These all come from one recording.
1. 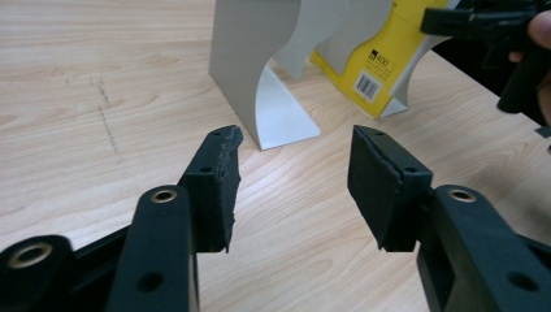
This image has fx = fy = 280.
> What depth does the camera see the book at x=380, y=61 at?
About 34.5 cm.
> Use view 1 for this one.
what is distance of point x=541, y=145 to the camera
About 45.0 cm.
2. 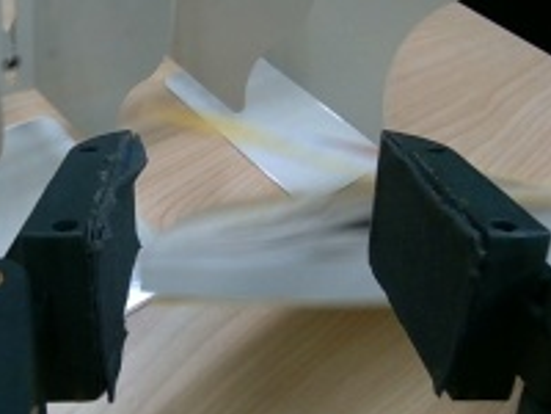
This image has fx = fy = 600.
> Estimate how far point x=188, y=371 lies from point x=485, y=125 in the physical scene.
About 30.2 cm.
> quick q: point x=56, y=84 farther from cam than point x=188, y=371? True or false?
True.
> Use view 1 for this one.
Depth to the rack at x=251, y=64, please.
About 25.5 cm.
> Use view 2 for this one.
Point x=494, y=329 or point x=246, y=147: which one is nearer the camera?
Point x=494, y=329.
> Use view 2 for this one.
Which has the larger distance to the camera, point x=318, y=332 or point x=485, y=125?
Point x=485, y=125.
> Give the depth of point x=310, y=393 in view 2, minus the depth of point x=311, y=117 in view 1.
-7.7 cm.
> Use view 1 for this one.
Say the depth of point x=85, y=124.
About 25.0 cm.
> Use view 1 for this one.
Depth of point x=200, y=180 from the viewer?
About 8.0 cm.
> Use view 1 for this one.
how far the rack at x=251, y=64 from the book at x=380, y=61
About 17.8 cm.
